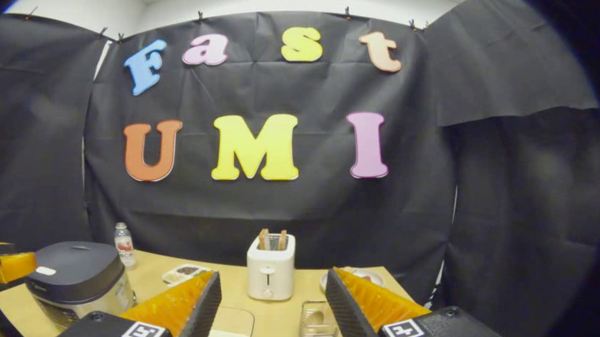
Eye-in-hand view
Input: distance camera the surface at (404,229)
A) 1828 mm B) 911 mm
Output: B
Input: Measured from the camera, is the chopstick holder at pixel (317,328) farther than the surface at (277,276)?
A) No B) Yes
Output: A
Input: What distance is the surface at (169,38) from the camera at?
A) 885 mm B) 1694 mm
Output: A
